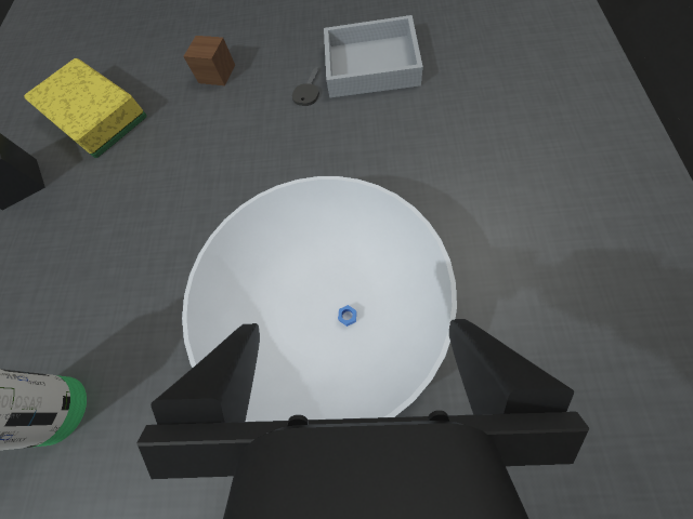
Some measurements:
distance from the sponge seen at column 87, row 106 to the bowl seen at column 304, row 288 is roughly 12 inches
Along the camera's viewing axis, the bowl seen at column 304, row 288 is 11 inches out.
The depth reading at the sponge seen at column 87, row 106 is 14 inches.
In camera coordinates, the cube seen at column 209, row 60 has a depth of 14 inches.
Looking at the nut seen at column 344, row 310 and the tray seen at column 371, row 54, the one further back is the tray.
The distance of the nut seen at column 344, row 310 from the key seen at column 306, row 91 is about 9 inches.
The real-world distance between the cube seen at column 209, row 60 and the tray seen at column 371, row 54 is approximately 7 inches.
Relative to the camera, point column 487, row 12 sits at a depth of 15 inches.
